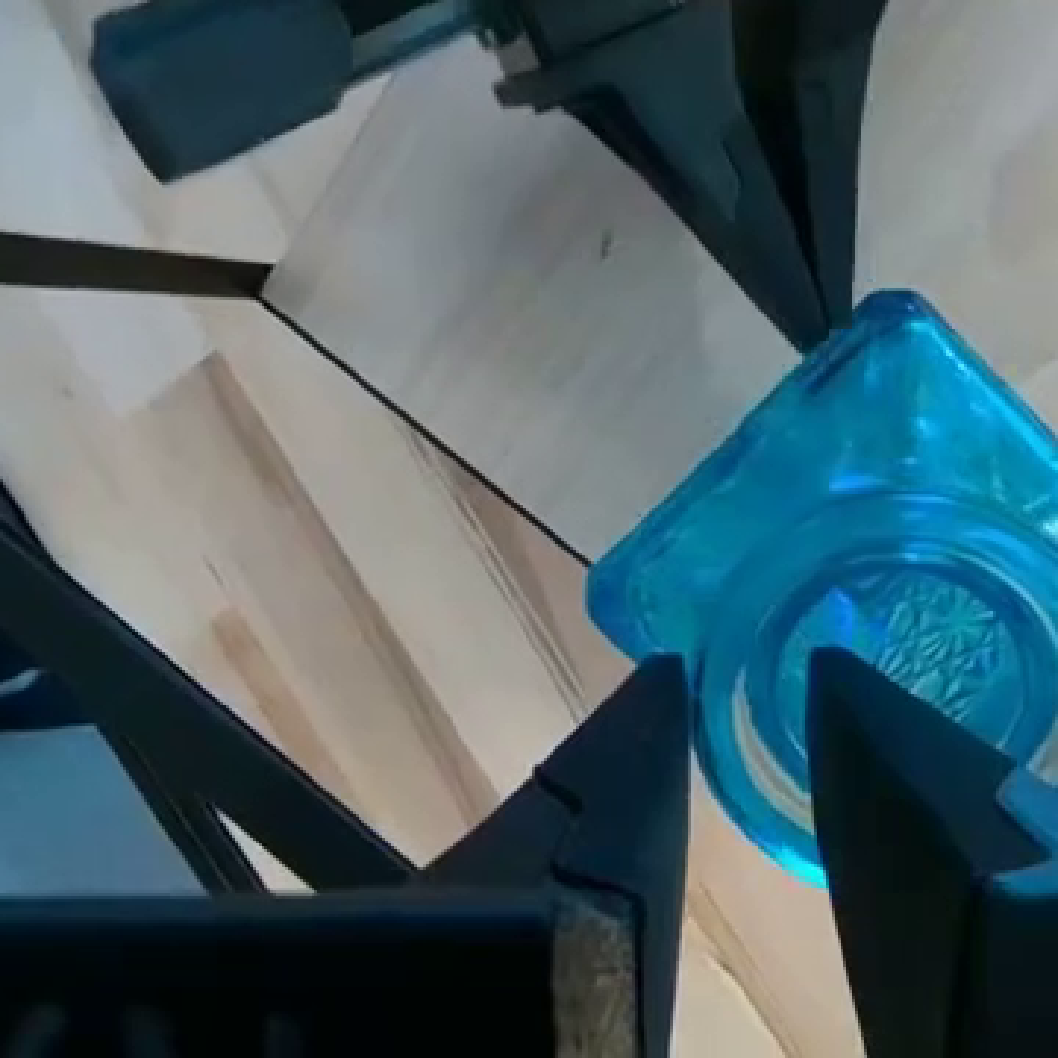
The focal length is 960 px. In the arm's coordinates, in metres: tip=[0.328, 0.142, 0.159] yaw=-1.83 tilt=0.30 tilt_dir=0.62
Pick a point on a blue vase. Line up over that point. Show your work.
Blue vase: at (912, 583)
Where the gripper would land: (834, 498)
Offset right in the image ≈ 0.018 m
Offset up in the image ≈ 0.008 m, ignoring height (the point only appears below the landing spot because of the viewpoint)
Image right, in the arm's axes = (cos(yaw), sin(yaw)) = (cos(-1.83), sin(-1.83)) = (-0.256, -0.967)
Image up, in the arm's axes = (-sin(yaw), cos(yaw)) = (0.967, -0.256)
Move = offset right × image right + offset up × image up = 0.018 × (-0.256, -0.967) + 0.008 × (0.967, -0.256) = (0.003, -0.019) m
Goal = tip + move = (0.328, 0.142) + (0.003, -0.019) = (0.331, 0.123) m
Length of the move = √(0.003² + (-0.019)²) = 0.019 m
Lined up before the move (within 0.02 m)? 0.019 < 0.02, so yes
